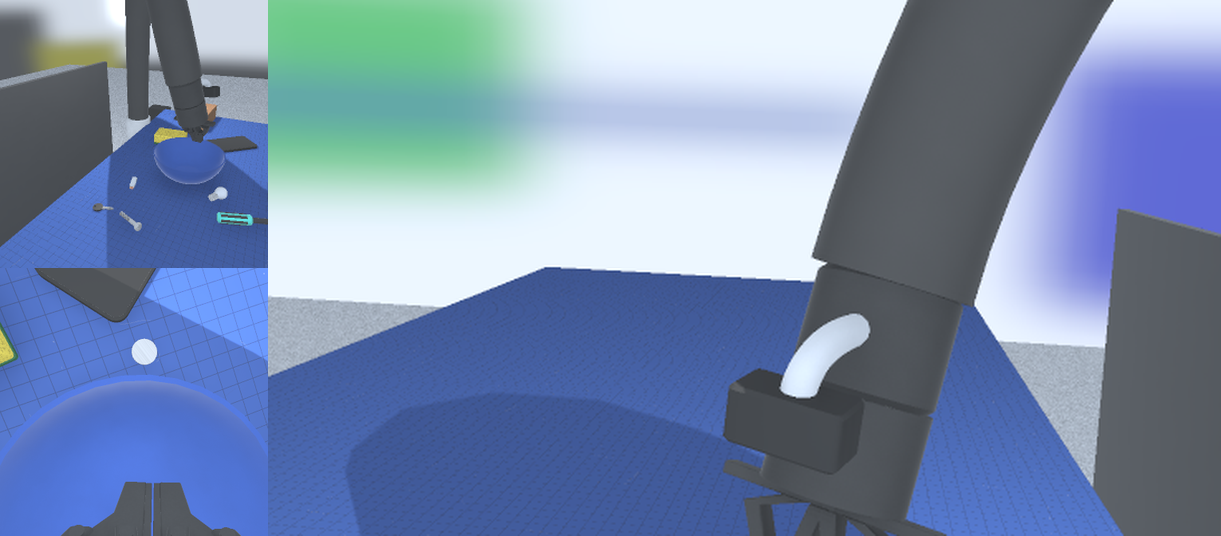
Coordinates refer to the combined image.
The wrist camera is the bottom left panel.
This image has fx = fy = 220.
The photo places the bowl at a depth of 17.2 cm.
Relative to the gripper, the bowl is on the left.
